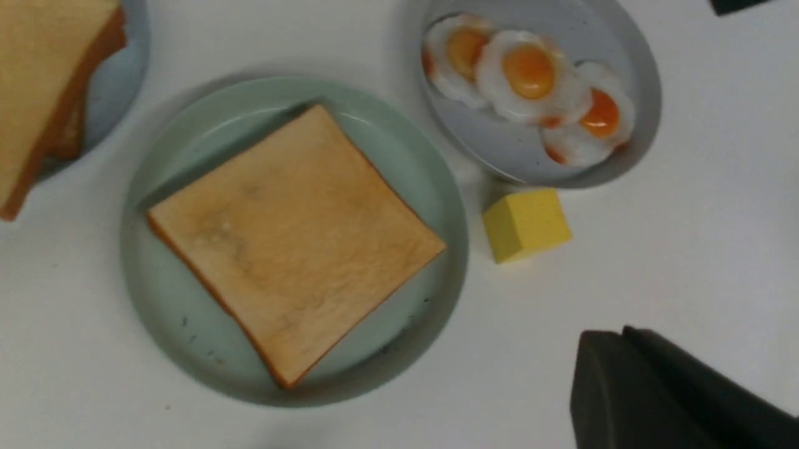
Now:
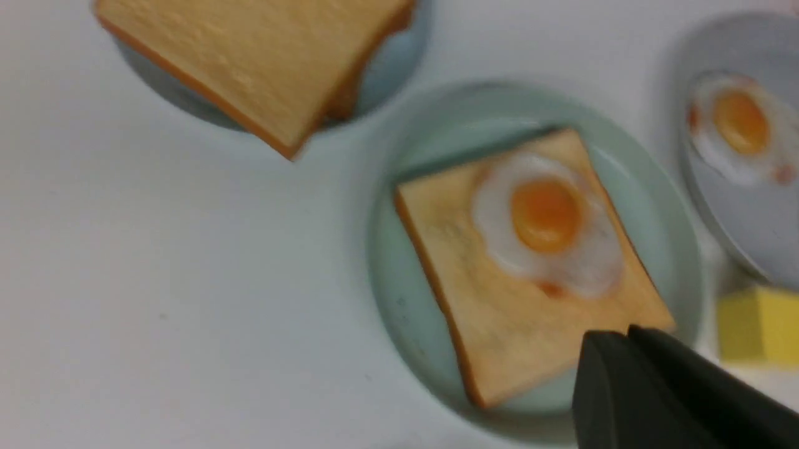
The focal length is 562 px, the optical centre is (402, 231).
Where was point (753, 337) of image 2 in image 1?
[513, 236]
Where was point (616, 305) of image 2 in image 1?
[394, 250]
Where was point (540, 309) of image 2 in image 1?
[324, 277]
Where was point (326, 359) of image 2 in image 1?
[122, 406]
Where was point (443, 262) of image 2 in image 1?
[214, 266]
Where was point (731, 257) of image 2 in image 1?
[487, 172]
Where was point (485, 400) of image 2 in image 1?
[289, 381]
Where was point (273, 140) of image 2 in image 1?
out of view
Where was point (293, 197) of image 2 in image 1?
[29, 252]
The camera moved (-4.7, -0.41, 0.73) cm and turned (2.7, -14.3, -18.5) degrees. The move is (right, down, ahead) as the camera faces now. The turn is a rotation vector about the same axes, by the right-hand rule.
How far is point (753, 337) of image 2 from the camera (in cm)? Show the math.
Same point in image 1: (513, 236)
Lens distortion: small
Corrected for the turn = (513, 236) rotated by (-2.7, 14.3, 18.5) degrees = (655, 326)
Shift in x = 655 - 753 = -98 px
Pixels from centre = 655 - 402 = 253 px
Depth = (focal length * move right - pixels from centre * move ahead) / shift = (562 * (-4.7) - 253 * 0.73) / (-98) = (-2641.4 - 184.69) / (-98) = -2826.09 / (-98) = 28.8 cm
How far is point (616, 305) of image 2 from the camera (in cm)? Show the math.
Same point in image 1: (394, 250)
Lens distortion: small
Corrected for the turn = (394, 250) rotated by (-2.7, 14.3, 18.5) degrees = (524, 296)
Shift in x = 524 - 616 = -92 px
Pixels from centre = 524 - 402 = 122 px
Depth = (focal length * move right - pixels from centre * move ahead) / shift = (562 * (-4.7) - 122 * 0.73) / (-92) = (-2641.4 - 89.06) / (-92) = -2730.46 / (-92) = 29.7 cm
